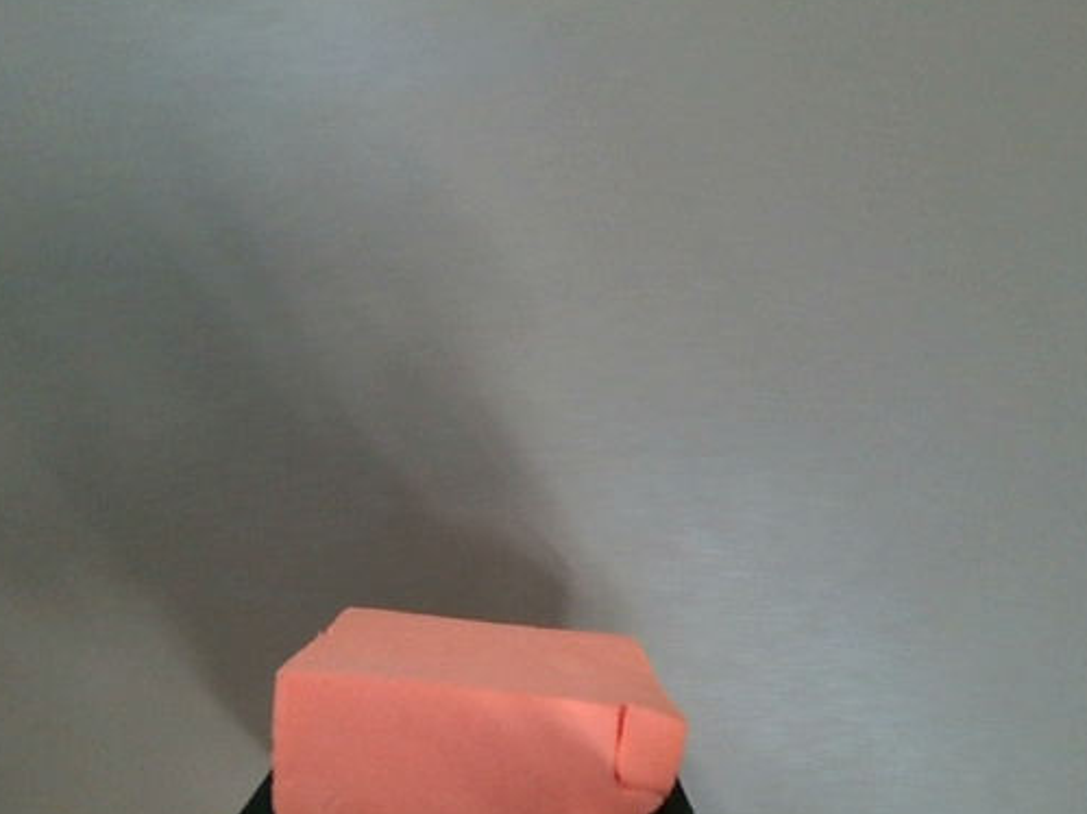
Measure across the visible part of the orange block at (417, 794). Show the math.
Physical size ≈ 5.8 cm
Opposite edges: (273, 794), (665, 794)
Size in pixels = 665 - 273 = 392 px
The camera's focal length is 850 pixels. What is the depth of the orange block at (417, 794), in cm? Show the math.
Distance from the camera = focal length × physical size / size in pixels = 850 × 5.8 / 392 = 12.6 cm
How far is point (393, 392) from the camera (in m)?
0.201
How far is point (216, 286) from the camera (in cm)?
19.9
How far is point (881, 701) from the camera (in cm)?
20.9
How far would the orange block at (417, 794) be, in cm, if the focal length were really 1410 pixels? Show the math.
Distance from the camera = focal length × physical size / size in pixels = 1410 × 5.8 / 392 = 20.9 cm
